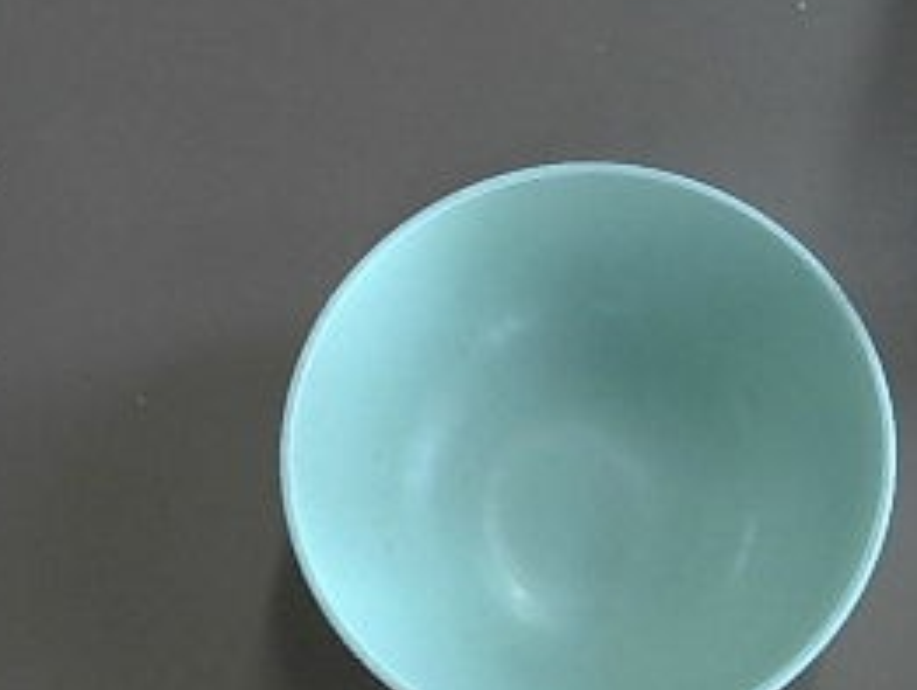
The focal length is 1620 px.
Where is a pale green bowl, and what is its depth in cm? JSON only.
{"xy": [586, 443], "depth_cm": 40.3}
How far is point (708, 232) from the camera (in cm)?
37.2
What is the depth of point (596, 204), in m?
0.374
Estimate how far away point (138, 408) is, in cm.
41.9
